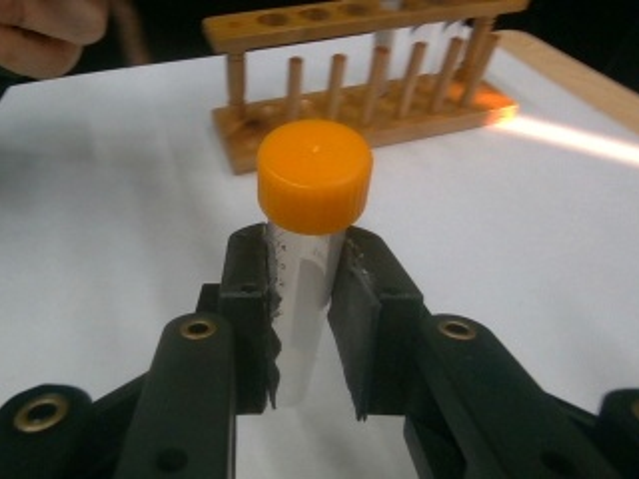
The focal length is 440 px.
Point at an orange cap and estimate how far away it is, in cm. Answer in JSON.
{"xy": [314, 154], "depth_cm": 6.5}
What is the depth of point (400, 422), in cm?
19.6
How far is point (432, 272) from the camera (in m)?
0.25
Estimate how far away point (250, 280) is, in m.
0.08
